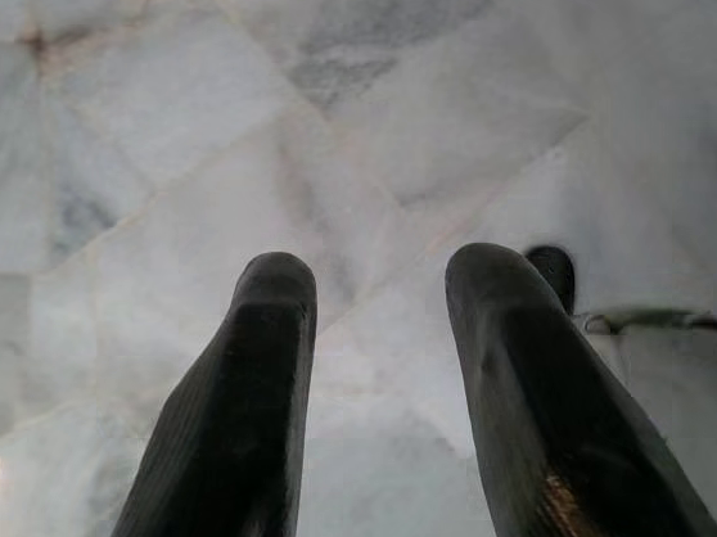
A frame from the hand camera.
### Taking 1.4 metres as the threshold, is the pale marble floor seen at (189, 99) beyond it from the camera? Answer yes or no.
no

### Given 1 metre, is the spot at (541, 198) nearer the camera than that? Answer yes or no.
yes

### Guess how far the spot at (706, 284) is from the lens. I need it in meters.
0.628 metres

### How far is the pale marble floor seen at (189, 99) from the spot at (255, 240)? I need it in meters.
0.203 metres

